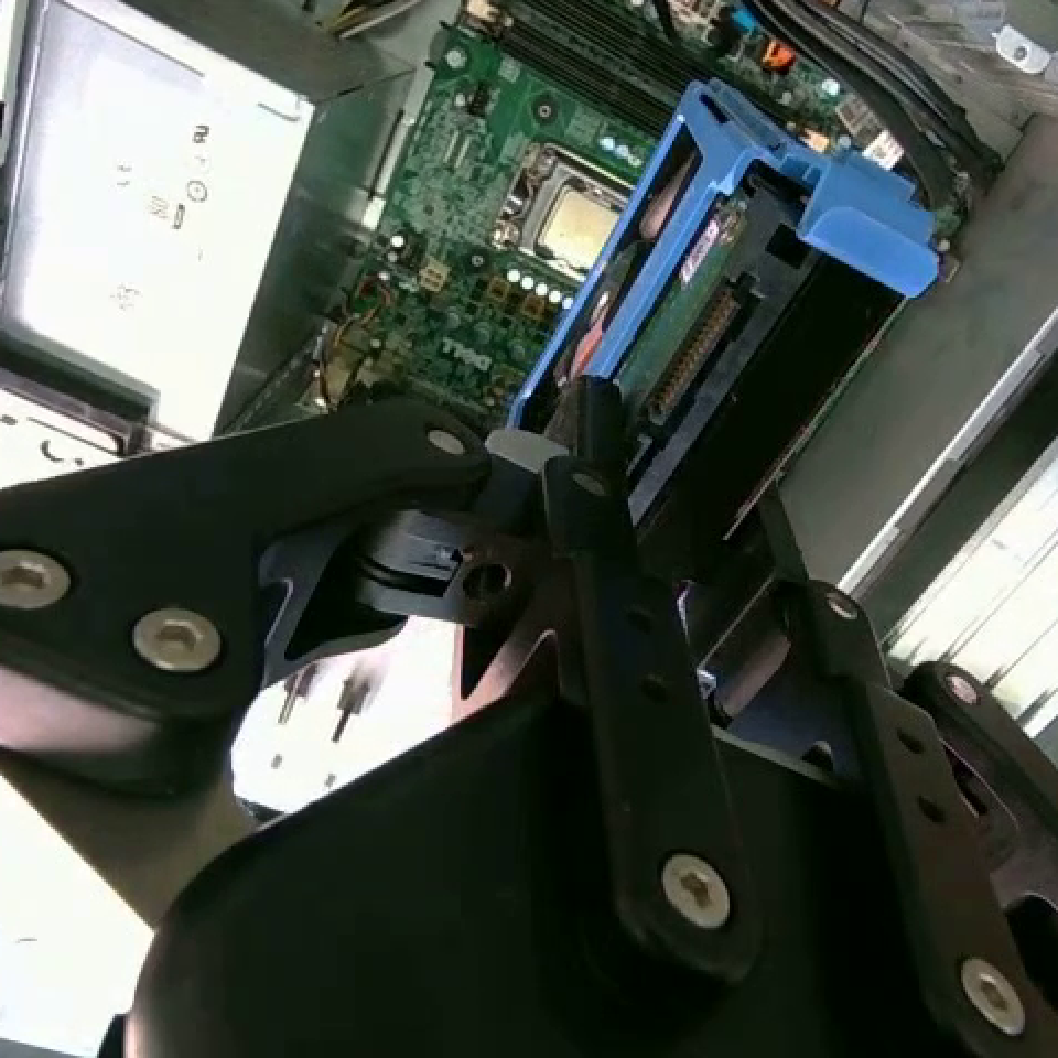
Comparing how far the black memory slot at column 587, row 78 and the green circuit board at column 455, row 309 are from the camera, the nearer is the black memory slot.
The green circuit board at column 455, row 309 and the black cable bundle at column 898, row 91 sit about 22.0 centimeters from each other.
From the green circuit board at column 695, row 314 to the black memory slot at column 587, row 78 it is 28.9 centimeters.
